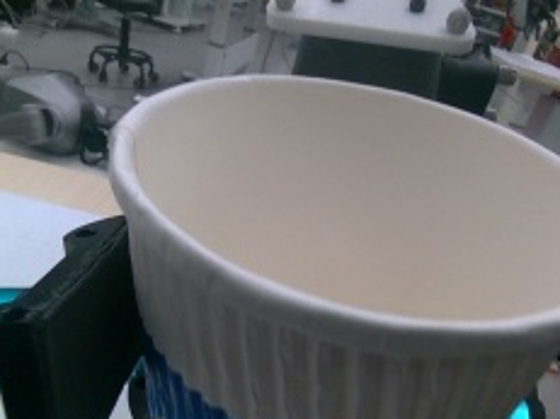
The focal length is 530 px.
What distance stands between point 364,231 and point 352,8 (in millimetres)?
64

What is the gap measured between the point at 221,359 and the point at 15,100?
2.01 meters

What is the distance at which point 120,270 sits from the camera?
0.08 meters

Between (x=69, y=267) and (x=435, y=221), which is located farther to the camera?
(x=435, y=221)

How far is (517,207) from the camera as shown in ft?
0.29

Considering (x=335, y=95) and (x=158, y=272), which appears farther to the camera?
(x=335, y=95)

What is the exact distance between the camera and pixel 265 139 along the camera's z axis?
102mm

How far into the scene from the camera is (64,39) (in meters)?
3.36

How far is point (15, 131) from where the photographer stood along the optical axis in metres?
1.76

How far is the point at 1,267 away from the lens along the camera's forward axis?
1.314 ft

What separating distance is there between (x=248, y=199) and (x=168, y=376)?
0.04m

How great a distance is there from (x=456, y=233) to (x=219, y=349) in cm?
5.7

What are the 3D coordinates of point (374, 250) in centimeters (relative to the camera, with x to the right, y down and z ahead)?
(2.0, 0.9, 11.0)

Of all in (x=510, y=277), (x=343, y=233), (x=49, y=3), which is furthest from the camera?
(x=49, y=3)

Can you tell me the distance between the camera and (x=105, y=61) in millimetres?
3086

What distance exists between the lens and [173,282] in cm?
6.1

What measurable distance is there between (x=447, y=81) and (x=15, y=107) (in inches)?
76.29

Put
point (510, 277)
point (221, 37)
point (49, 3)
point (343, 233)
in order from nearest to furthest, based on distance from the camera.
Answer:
point (510, 277) → point (343, 233) → point (221, 37) → point (49, 3)

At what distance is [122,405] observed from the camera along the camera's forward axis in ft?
1.02

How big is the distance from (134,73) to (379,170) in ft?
10.90

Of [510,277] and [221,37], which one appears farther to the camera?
[221,37]

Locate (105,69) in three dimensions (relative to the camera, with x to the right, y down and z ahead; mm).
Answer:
(-983, -791, 3033)

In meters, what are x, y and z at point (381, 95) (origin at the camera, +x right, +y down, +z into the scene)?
(0.020, -0.022, 0.103)
